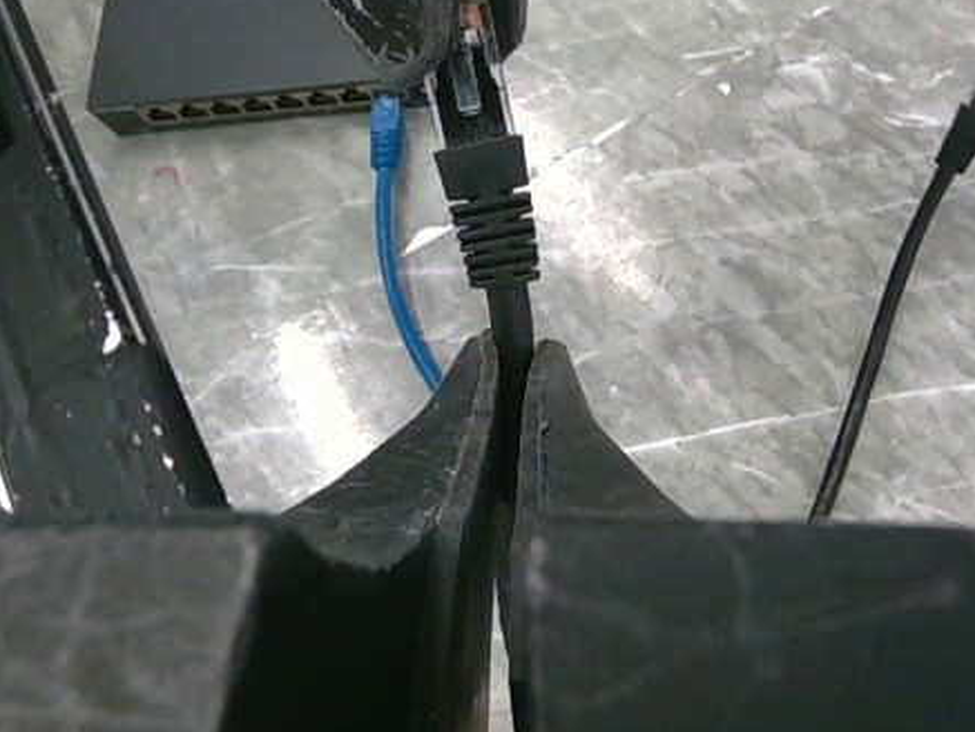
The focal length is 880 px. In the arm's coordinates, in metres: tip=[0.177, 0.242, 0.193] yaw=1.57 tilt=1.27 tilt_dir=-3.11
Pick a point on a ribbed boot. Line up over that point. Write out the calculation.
Ribbed boot: at (491, 230)
Where the gripper would land: (516, 361)
Error right in the image ≈ 0.000 m
Error up in the image ≈ 0.014 m
Image right, in the arm's axes = (cos(yaw), sin(yaw)) = (cos(1.57), sin(1.57)) = (0.001, 1.000)
Image up, in the arm's axes = (-sin(yaw), cos(yaw)) = (-1.000, 0.001)
Move = error right * image right + error up * image up = 0.000 * (0.001, 1.000) + 0.014 * (-1.000, 0.001) = (-0.014, 0.000) m
New position = tip + move = (0.177, 0.242) + (-0.014, 0.000) = (0.163, 0.242) m
Distance to move = sqrt((-0.014)^2 + 0.000^2) = 0.014 m
Lined up before moving (within 0.02 m)? 0.014 < 0.02, so yes
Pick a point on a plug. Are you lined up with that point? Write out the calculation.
Plug: at (387, 135)
Where the gripper would land: (516, 361)
Error right in the image ≈ -0.083 m
Error up in the image ≈ 0.143 m
Image right, in the arm's axes = (cos(yaw), sin(yaw)) = (cos(1.57), sin(1.57)) = (0.001, 1.000)
Image up, in the arm's axes = (-sin(yaw), cos(yaw)) = (-1.000, 0.001)
Move = error right * image right + error up * image up = -0.083 * (0.001, 1.000) + 0.143 * (-1.000, 0.001) = (-0.143, -0.083) m
New position = tip + move = (0.177, 0.242) + (-0.143, -0.083) = (0.034, 0.159) m
Distance to move = sqrt((-0.143)^2 + (-0.083)^2) = 0.165 m
Lined up (within 0.02 m)? 0.165 >= 0.02, so no
